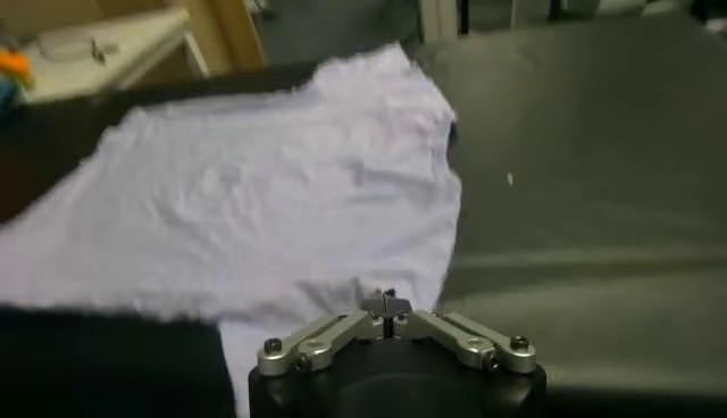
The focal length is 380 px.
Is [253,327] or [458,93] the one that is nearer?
[253,327]

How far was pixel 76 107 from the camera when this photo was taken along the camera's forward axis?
33.53 inches

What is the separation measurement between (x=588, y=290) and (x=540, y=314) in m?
0.04

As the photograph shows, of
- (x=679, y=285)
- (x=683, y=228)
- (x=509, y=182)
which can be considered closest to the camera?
(x=679, y=285)

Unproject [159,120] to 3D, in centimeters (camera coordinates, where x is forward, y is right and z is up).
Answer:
(66.4, -36.9, 16.8)

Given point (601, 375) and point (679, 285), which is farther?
point (679, 285)

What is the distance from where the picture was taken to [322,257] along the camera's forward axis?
367 mm

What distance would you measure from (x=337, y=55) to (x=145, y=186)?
2.76 meters

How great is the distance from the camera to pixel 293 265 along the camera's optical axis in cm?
36.5

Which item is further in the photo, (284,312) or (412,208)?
(412,208)

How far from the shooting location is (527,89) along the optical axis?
1.698 feet

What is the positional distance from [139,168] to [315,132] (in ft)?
0.92

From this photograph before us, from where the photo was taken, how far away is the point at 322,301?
0.33m

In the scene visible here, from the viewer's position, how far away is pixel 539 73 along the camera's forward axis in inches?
21.29

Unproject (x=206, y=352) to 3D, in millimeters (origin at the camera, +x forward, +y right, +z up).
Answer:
(322, -138, -119)

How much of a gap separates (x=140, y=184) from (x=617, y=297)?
1.900ft

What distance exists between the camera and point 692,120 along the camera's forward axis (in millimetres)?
403

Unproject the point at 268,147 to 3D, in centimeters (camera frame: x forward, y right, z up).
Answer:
(53.0, -13.8, 9.6)

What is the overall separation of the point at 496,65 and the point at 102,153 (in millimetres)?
660

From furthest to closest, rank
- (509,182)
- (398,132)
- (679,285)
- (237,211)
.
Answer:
(398,132)
(237,211)
(509,182)
(679,285)

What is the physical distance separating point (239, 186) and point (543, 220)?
13.91 inches

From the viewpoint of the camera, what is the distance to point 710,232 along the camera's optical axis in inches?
11.94

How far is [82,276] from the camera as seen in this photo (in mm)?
415
